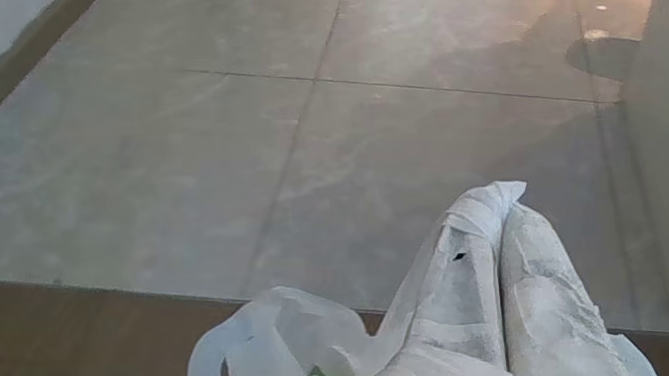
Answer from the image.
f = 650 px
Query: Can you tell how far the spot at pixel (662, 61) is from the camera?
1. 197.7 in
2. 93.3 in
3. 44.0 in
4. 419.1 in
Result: 3. 44.0 in
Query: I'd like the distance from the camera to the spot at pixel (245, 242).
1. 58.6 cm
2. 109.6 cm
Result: 2. 109.6 cm
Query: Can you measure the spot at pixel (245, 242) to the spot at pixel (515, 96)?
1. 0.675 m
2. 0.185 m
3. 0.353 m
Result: 1. 0.675 m
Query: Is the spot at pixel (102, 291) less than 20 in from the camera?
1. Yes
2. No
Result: 2. No
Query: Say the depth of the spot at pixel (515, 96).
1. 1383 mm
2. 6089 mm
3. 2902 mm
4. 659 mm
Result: 1. 1383 mm
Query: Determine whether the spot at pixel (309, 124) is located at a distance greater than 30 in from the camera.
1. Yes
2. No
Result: 1. Yes
